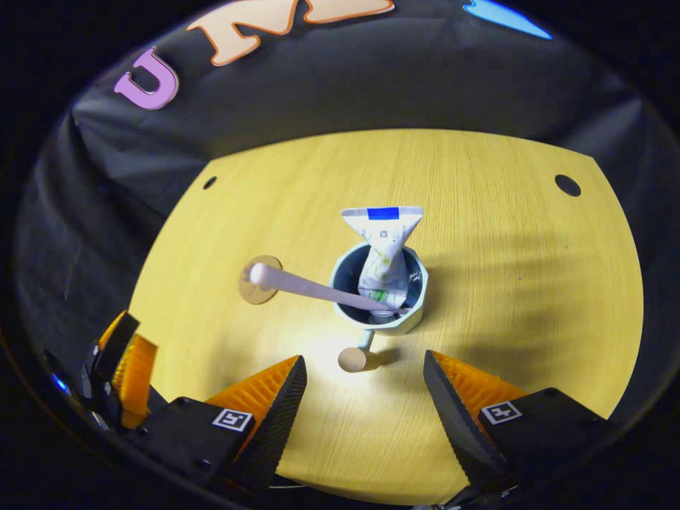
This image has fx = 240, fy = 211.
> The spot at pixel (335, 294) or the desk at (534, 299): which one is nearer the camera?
The spot at pixel (335, 294), by the look of it.
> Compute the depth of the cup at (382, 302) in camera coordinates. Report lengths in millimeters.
Roughly 184mm from the viewpoint.
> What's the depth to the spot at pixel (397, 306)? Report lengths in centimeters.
18.7cm.
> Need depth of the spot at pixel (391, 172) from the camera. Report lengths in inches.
14.2in or so.
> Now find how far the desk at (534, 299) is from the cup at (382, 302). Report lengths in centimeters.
It's about 19.3cm.
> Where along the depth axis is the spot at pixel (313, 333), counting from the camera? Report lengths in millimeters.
Maybe 273mm.
